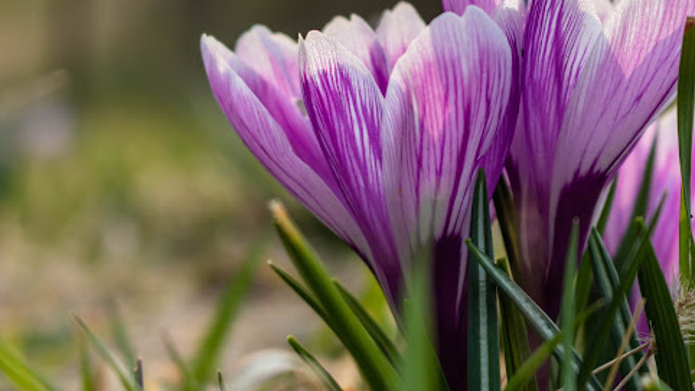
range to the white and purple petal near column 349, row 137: 7.9 inches
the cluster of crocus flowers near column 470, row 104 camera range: 7.7 inches
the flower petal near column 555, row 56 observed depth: 8.0 inches
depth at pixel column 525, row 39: 8.1 inches
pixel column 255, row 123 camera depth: 8.1 inches
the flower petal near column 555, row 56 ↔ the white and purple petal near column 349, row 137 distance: 1.3 inches
